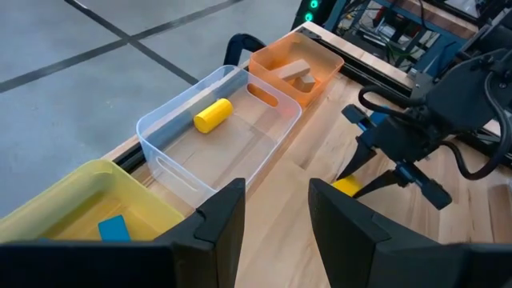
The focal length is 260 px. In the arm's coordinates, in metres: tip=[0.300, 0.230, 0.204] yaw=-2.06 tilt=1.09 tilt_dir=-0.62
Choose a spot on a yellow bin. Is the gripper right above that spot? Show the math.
Yellow bin: pixel (65, 199)
Going straight down, the gripper lands: below the picture
Gap right in the picture ≈ -0.167 m
Gap up in the picture ≈ 0.073 m
Picture right, in the arm's axes = (cos(yaw), sin(yaw)) = (cos(-2.06), sin(-2.06)) = (-0.470, -0.883)
Picture up, in the arm's axes = (-sin(yaw), cos(yaw)) = (0.883, -0.470)
Move = gap right × picture right + gap up × picture up = -0.167 × (-0.470, -0.883) + 0.073 × (0.883, -0.470) = (0.143, 0.113) m
Target = tip + move = (0.300, 0.230) + (0.143, 0.113) = (0.443, 0.343) m
Distance to move = √(0.143² + 0.113²) = 0.182 m
Lined up (within 0.02 m)? 0.182 ≥ 0.02, so no
